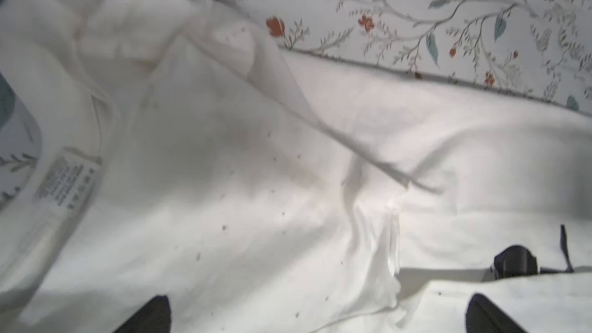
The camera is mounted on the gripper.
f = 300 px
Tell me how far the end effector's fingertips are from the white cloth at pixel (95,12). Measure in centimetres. 15.9 cm
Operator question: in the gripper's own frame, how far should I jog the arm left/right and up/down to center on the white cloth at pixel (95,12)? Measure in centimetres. left by 10.4 cm, then up by 7.5 cm
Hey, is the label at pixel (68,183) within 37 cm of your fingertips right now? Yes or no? yes
